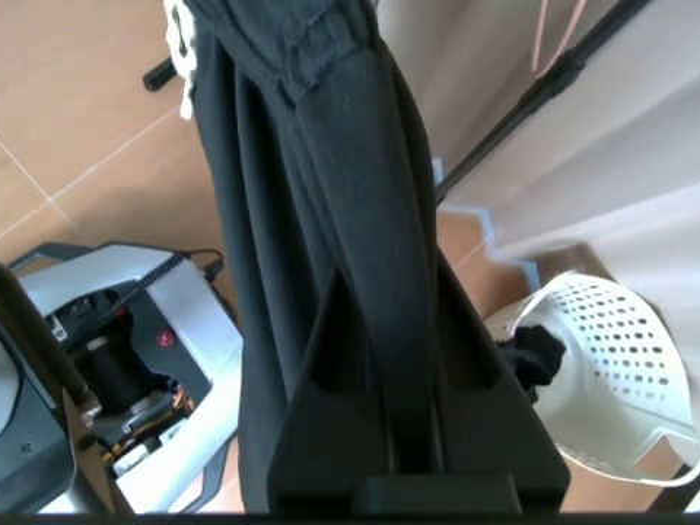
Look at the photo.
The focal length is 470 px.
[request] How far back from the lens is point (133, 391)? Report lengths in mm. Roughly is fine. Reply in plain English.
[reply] Looks like 929 mm.
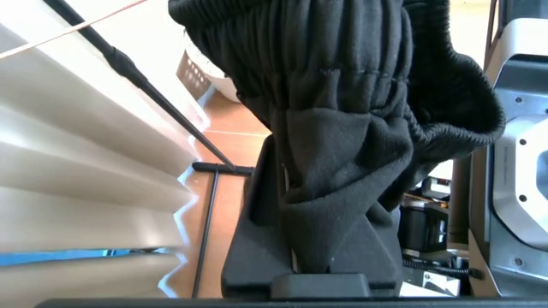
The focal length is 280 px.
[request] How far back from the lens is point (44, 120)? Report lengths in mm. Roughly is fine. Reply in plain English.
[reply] Looks like 573 mm.
